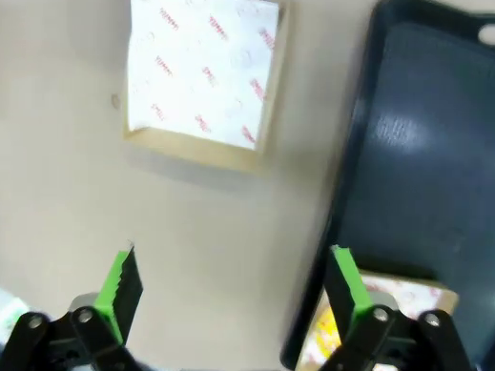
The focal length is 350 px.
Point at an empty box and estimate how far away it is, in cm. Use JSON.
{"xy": [203, 69], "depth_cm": 30.0}
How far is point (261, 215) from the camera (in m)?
0.324
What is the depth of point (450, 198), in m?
0.270
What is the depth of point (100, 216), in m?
0.374
